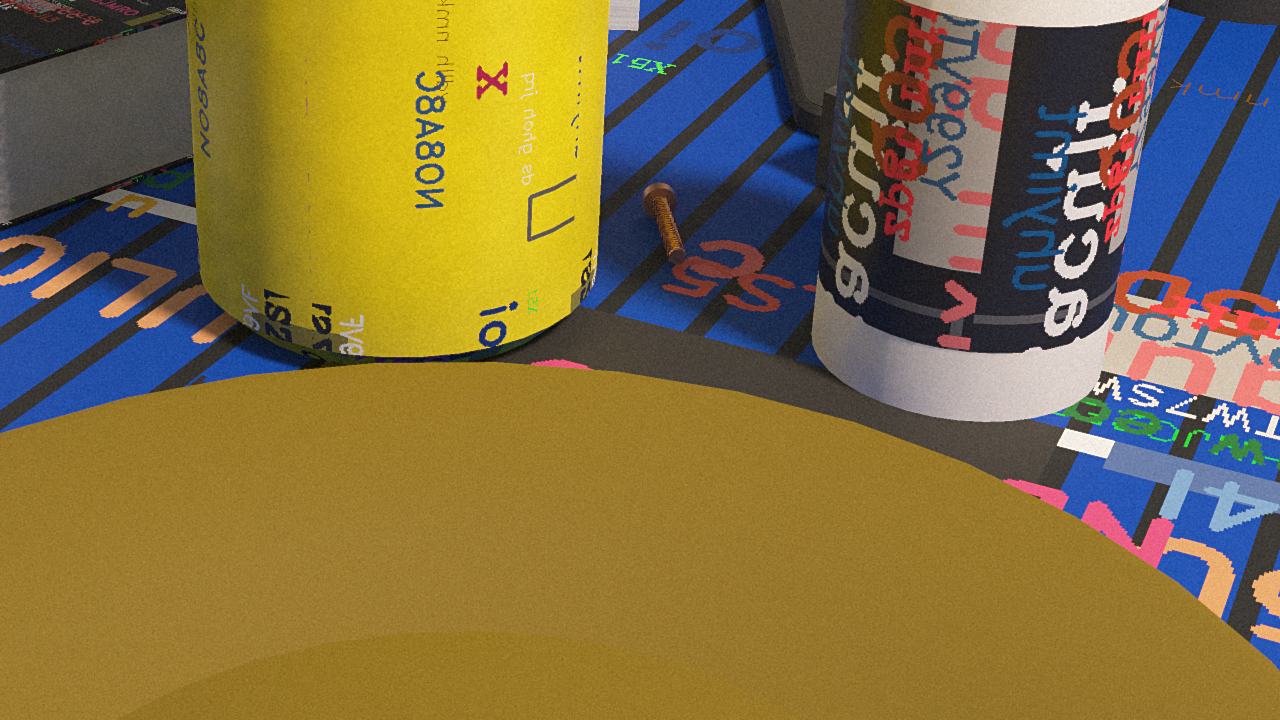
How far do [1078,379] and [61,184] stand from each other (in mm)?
222

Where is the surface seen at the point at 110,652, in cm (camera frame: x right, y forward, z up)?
(-8.0, 32.6, -4.4)

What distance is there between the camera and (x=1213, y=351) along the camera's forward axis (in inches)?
17.53

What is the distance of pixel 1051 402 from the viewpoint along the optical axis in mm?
418

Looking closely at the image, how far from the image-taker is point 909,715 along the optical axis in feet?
1.061

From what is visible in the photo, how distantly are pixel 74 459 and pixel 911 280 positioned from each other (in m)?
0.156

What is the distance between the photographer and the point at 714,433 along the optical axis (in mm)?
366

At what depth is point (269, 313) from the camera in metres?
0.415

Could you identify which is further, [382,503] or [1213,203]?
[1213,203]

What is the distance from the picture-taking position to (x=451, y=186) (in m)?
0.397

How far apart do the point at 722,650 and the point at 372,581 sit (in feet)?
0.187

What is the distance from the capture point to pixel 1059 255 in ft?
1.313

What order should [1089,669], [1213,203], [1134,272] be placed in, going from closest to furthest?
[1089,669], [1134,272], [1213,203]

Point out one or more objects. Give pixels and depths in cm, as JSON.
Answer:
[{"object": "bolt", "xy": [662, 211], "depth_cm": 47.6}]

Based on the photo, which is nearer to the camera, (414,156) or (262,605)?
(262,605)

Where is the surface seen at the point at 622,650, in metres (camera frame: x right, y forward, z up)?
(-0.003, 0.339, -0.045)

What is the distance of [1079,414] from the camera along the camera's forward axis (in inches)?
16.52

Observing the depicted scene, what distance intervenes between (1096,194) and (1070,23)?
36 millimetres
